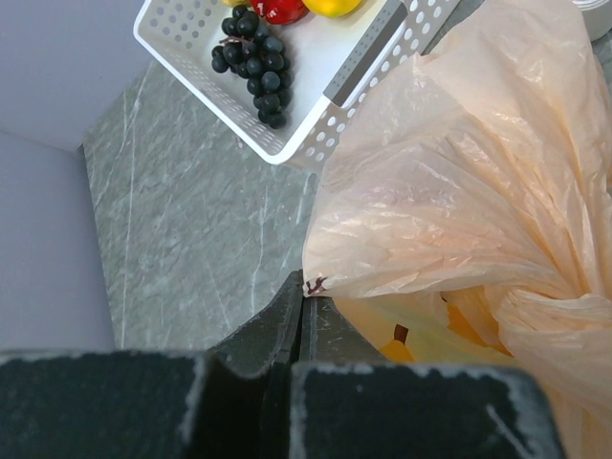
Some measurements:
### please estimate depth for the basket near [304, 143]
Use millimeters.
309 mm

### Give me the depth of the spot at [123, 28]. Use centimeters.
53.7 cm

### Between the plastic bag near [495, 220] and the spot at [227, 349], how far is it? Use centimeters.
7.8 cm

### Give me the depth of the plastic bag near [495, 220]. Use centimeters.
11.1 cm

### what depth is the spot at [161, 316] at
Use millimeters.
492 mm

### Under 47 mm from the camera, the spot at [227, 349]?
nope

